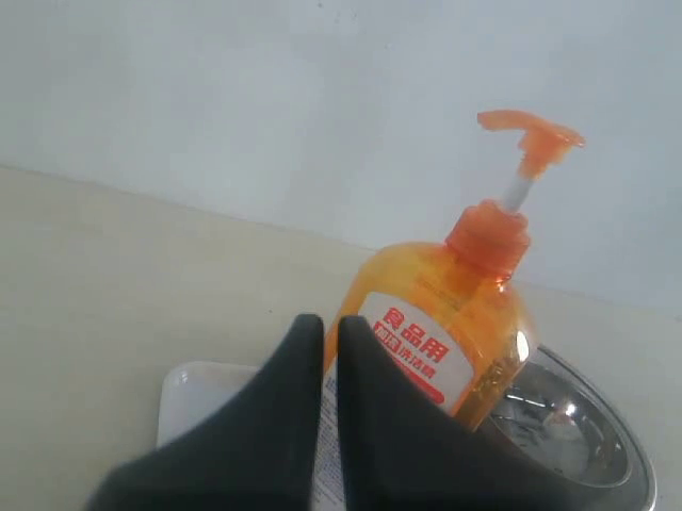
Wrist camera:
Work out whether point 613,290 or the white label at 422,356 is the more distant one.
point 613,290

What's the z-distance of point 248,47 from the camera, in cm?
about 58.1 cm

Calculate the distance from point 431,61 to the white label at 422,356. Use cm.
about 46.0 cm

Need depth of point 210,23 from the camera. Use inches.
about 22.1 in

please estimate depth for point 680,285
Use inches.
about 35.8 in

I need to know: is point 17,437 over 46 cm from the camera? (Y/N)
N

